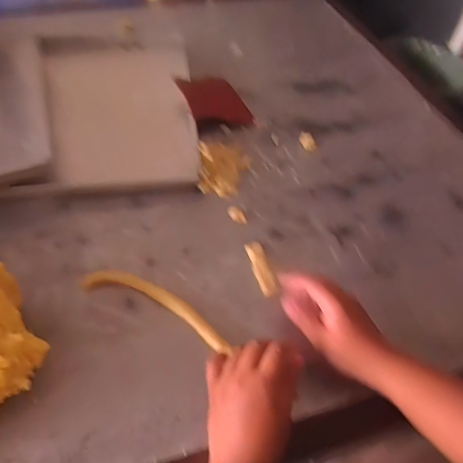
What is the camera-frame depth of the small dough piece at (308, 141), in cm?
76.9
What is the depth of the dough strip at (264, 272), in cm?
57.8
